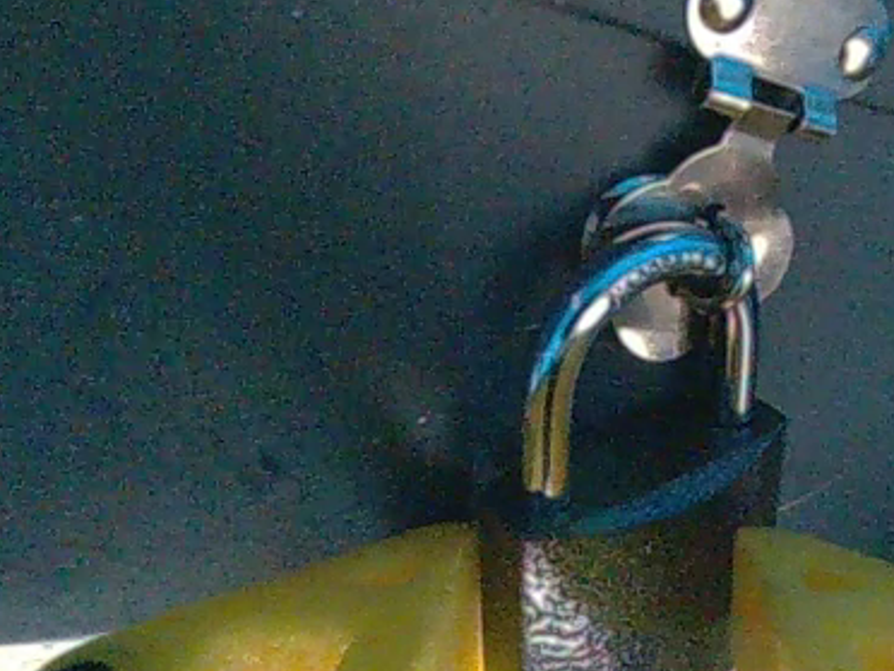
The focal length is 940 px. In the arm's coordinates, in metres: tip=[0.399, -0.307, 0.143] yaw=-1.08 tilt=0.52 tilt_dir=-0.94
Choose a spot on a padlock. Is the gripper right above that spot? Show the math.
Padlock: pixel (606, 573)
Going straight down, the gripper lands at: (601, 573)
Offset right in the picture: about -0.006 m
Offset up in the picture: about 0.012 m
Picture right, in the arm's axes = (cos(yaw), sin(yaw)) = (cos(-1.08), sin(-1.08)) = (0.471, -0.882)
Picture up, in the arm's axes = (-sin(yaw), cos(yaw)) = (0.882, 0.471)
Move = offset right * picture right + offset up * picture up = -0.006 * (0.471, -0.882) + 0.012 * (0.882, 0.471) = (0.008, 0.011) m
Goal = tip + move = (0.399, -0.307) + (0.008, 0.011) = (0.407, -0.296) m
Distance to move = sqrt(0.008^2 + 0.011^2) = 0.014 m
Lined up (within 0.02 m)? 0.014 < 0.02, so yes
